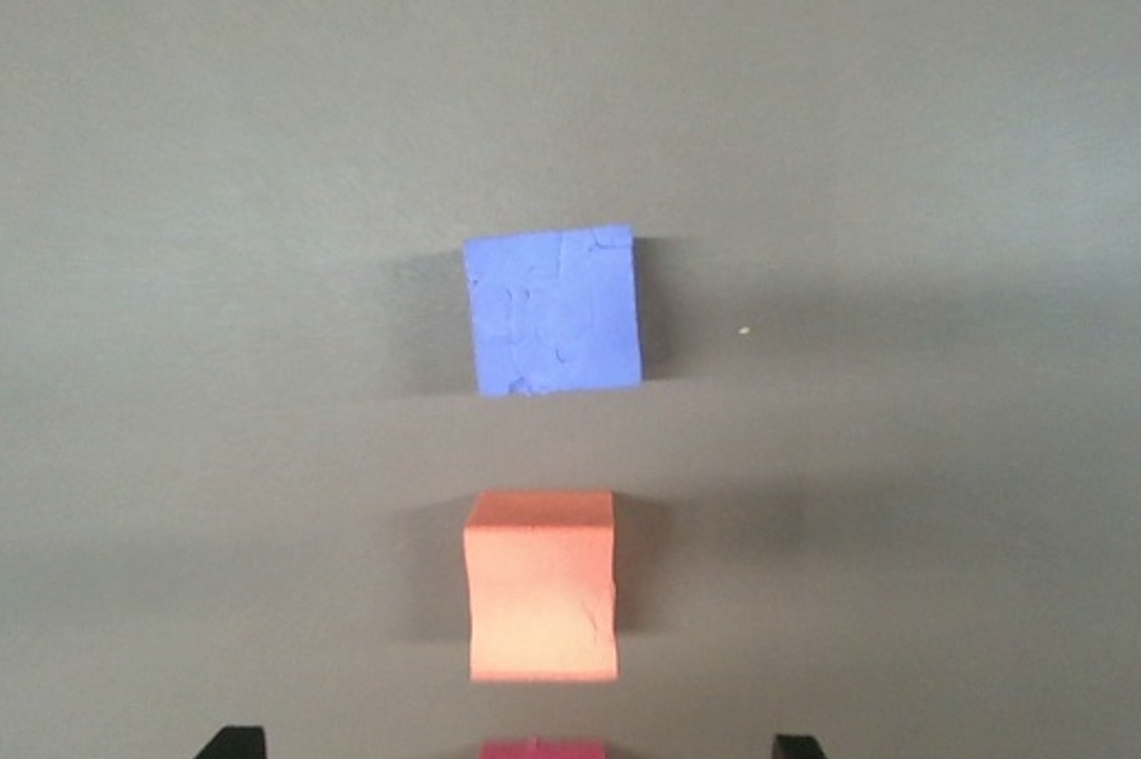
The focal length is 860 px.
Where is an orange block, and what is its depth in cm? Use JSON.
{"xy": [535, 543], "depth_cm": 33.9}
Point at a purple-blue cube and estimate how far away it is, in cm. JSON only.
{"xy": [550, 294], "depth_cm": 31.3}
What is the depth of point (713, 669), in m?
0.406
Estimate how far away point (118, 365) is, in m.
0.380
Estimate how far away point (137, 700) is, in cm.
41.5
